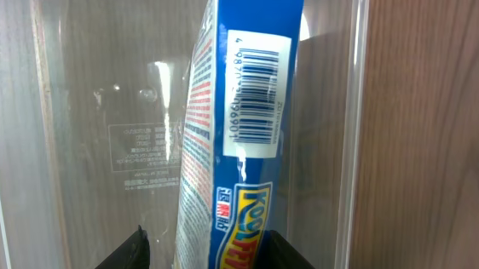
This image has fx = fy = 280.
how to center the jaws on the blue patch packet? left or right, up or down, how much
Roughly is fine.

9 millimetres right and 60 millimetres up

